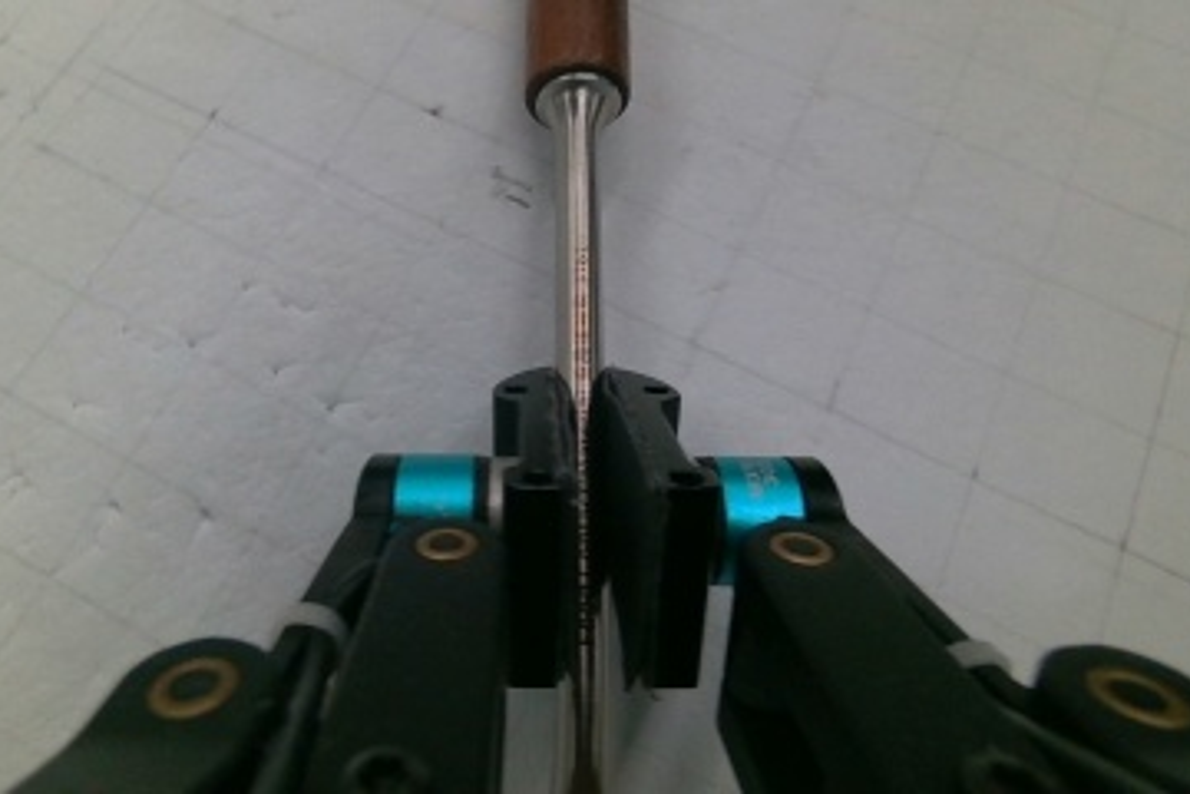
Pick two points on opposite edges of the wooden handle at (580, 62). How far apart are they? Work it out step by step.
Real size ≈ 1.3 cm
Edge pixels: (530, 62), (626, 62)
Apparent size = 626 − 530 = 96 px
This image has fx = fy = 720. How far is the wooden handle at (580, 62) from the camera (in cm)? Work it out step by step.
Distance from the camera = focal length × real size / apparent size = 720 × 1.3 / 96 = 9.8 cm
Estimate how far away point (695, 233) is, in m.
0.124
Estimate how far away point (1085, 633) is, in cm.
10.6
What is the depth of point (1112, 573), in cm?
10.9
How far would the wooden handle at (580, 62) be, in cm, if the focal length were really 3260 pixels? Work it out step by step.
Distance from the camera = focal length × real size / apparent size = 3260 × 1.3 / 96 = 44.1 cm
